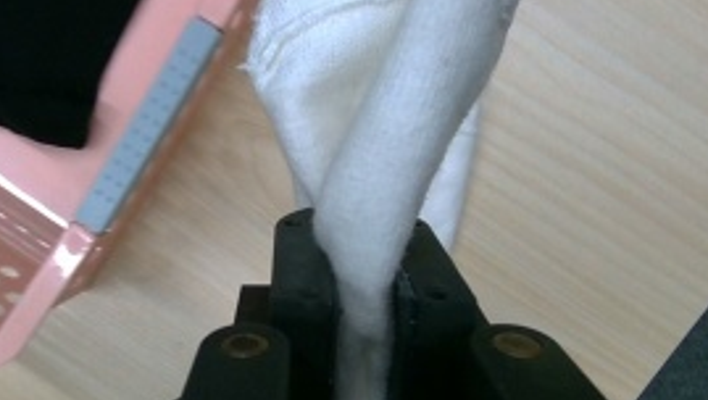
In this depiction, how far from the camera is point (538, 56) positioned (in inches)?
10.48

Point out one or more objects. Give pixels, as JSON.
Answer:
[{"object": "white sock", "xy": [385, 130]}]

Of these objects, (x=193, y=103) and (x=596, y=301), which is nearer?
(x=193, y=103)

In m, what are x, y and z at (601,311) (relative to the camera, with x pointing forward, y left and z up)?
(0.272, -0.112, -0.052)

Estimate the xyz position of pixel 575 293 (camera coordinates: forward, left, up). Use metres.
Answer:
(0.272, -0.100, -0.043)

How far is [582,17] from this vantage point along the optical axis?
0.873ft

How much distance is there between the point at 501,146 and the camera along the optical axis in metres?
0.27

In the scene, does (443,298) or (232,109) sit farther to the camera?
(232,109)

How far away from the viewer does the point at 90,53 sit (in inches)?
9.98

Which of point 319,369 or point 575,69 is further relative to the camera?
point 575,69

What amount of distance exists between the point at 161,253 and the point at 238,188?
49 millimetres

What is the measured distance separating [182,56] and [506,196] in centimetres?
15.8

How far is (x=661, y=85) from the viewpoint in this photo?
10.56 inches

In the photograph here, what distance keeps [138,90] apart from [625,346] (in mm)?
254

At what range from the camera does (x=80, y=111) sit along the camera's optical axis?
0.25m

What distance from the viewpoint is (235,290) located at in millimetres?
268

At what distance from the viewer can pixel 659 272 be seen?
0.27 m

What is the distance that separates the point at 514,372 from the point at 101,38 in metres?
0.25
